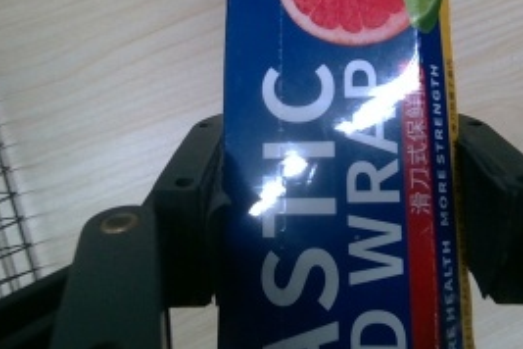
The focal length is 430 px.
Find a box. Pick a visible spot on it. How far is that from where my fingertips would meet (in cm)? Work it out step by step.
Where the fingertips would meet: at (332, 146), depth ≈ 11.4 cm
Box: at (343, 277), depth ≈ 7.7 cm
Forward = object depth − fingertip depth = 7.7 − 11.4 = -3.7 cm
Right of the fingertips ≈ -0.1 cm
Down from the fingertips ≈ 2.1 cm
Straight-line distance = √(forward² + right² + down²) = √((-3.7)² + (-0.1)² + 2.1²) = 4.3 cm
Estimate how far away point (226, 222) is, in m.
0.080
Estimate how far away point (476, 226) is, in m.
0.080
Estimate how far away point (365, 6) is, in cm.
8.5
